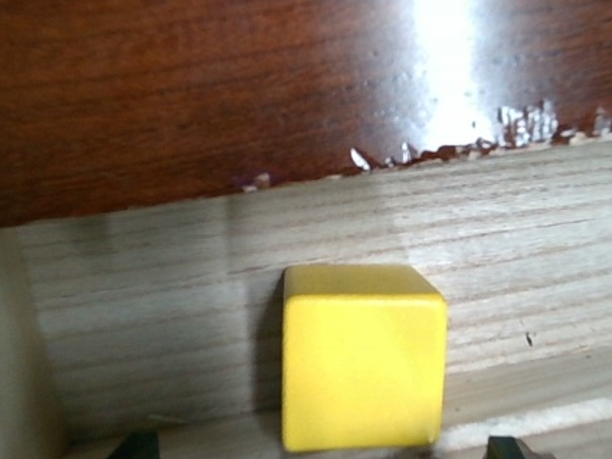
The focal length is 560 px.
(1) Taking depth into account, what's the distance between the surface at <0, 206> and the surface at <432, 192>? In cm, please.
Solution: 14.1 centimeters
(2) How far does the surface at <228, 383> lie from the point of view of this shot? In cm, please.
Solution: 21.5 centimeters
(3) Which object has the greater depth, the surface at <38, 62> or the surface at <183, 422>?
Solution: The surface at <183, 422>
(4) At what distance from the camera does the surface at <192, 350> appear? In cm, please.
Solution: 21.3 centimeters
(5) Between the surface at <192, 350> and the surface at <183, 422>, how far is it? In cm, please.
Solution: 2.9 centimeters
